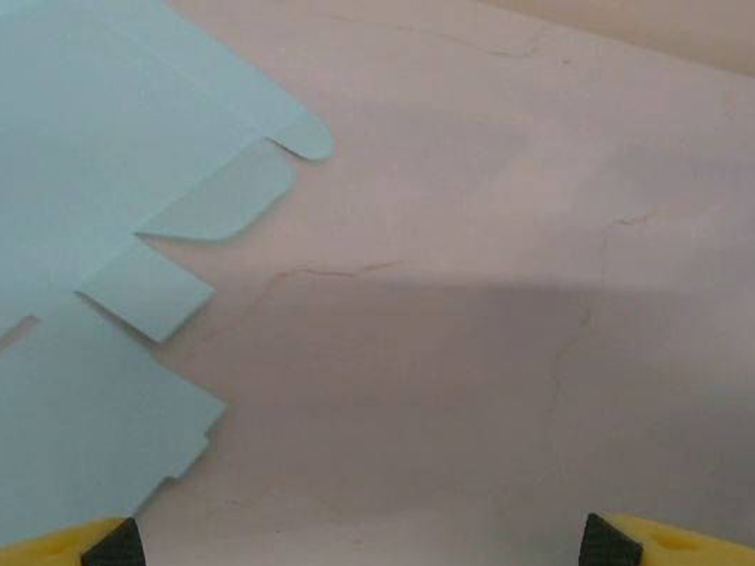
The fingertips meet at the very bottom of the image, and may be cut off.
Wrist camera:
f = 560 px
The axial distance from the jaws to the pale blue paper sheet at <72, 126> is 22.1 centimetres.
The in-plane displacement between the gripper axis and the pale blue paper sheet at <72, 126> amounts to 14.2 centimetres left and 4.8 centimetres up.
